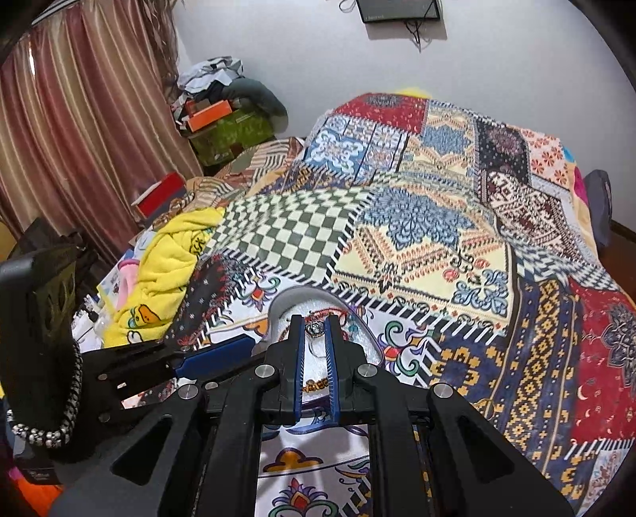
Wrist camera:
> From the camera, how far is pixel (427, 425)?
0.061 meters
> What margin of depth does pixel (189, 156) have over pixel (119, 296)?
0.962 meters
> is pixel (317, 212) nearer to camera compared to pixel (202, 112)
Yes
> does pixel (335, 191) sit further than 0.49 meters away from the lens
No
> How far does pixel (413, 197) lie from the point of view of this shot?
0.281 meters
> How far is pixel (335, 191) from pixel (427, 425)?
0.288 meters
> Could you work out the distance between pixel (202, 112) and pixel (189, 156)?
0.456 meters
